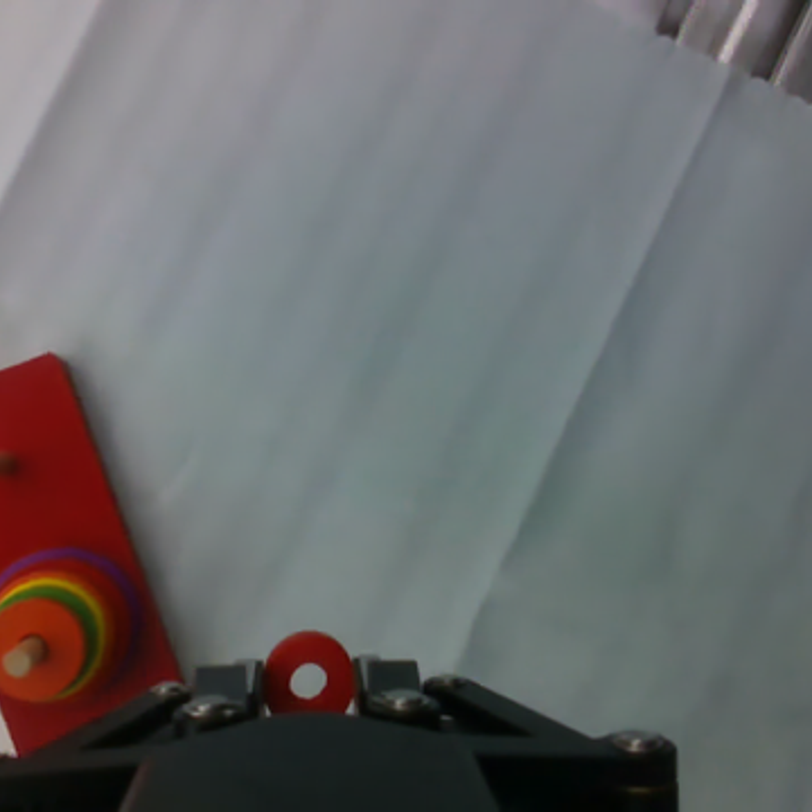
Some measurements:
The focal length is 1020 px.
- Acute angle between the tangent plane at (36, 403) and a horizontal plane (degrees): 2
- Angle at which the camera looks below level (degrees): 82
